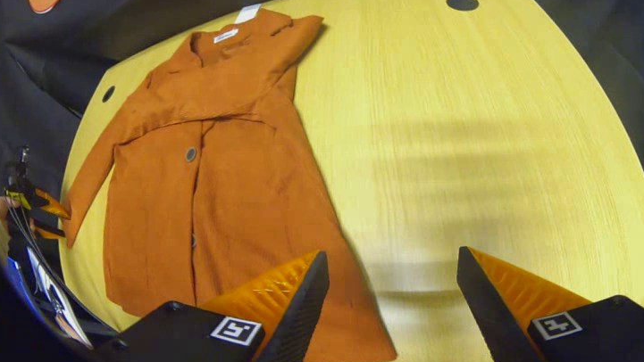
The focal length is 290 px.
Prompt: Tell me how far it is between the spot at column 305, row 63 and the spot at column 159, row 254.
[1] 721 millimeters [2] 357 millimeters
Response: 2

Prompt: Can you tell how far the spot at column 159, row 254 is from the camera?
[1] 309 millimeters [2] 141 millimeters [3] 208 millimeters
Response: 1

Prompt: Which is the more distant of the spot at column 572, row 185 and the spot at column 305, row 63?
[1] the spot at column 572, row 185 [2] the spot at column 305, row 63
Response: 2

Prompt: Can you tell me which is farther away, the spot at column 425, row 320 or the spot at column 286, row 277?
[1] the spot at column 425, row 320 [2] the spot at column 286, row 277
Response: 1

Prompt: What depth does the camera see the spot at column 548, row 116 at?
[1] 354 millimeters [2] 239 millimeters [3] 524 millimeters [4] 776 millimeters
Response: 2

